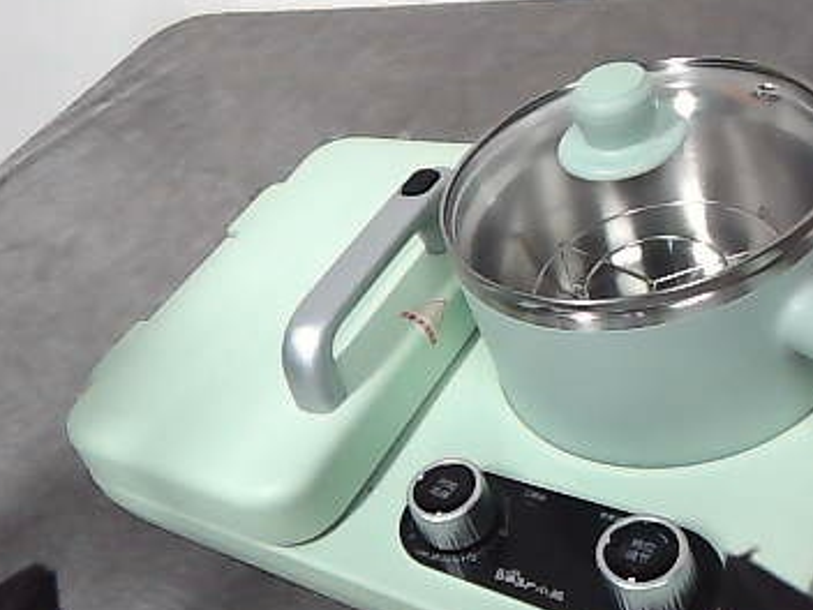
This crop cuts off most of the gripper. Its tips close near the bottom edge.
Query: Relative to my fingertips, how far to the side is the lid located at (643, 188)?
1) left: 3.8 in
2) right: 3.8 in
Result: 2
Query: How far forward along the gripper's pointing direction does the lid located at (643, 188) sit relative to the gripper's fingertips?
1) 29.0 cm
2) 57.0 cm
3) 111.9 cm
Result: 1
